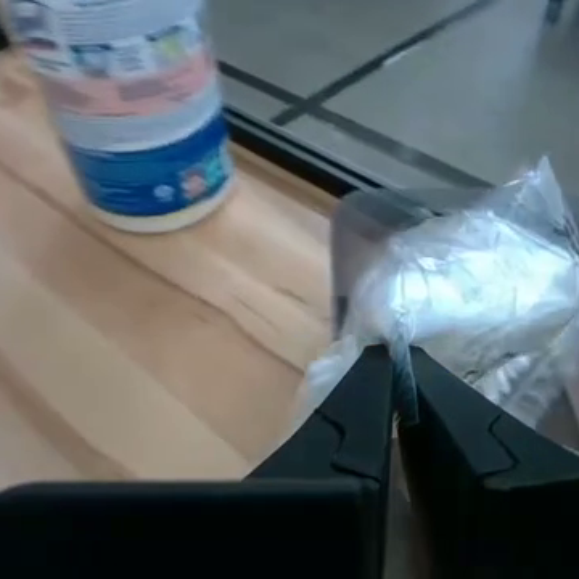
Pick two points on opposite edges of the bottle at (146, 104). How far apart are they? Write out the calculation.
Real span ≈ 9.7 cm
Edge pixels: (52, 120), (218, 92)
Span in the image = √((218 − 52)² + (120 − 92)²) = 168 px
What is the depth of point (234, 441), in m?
0.268
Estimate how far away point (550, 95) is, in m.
2.180
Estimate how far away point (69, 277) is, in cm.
33.4
